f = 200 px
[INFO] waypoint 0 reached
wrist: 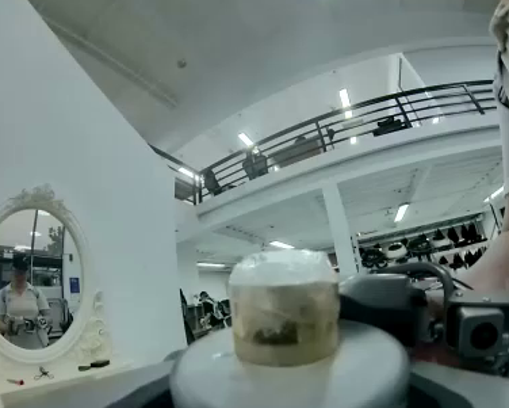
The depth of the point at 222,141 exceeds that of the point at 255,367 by 560.9 cm.
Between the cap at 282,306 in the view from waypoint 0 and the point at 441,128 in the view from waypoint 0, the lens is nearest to the cap at 282,306 in the view from waypoint 0.
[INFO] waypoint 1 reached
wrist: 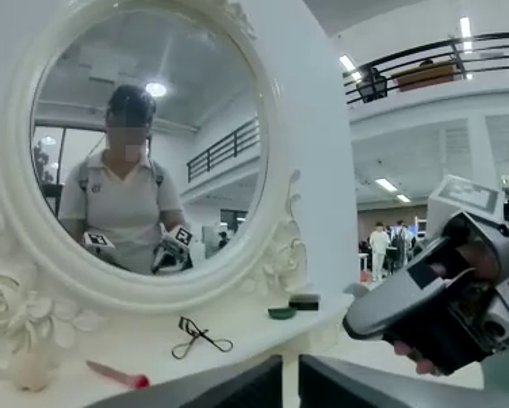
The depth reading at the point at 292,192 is 49.5 cm.
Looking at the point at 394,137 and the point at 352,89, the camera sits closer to the point at 394,137.
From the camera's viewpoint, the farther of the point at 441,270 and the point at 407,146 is the point at 407,146.
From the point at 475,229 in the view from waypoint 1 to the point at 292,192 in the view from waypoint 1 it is 40.3 cm.
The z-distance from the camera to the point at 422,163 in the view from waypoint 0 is 227.6 cm.
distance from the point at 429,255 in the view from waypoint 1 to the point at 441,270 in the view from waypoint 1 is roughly 1.5 cm
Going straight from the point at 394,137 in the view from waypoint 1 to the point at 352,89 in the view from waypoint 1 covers 107.9 cm.
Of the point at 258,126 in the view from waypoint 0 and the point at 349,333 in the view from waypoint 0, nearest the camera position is the point at 349,333 in the view from waypoint 0.
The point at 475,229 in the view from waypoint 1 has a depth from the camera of 9.9 cm.
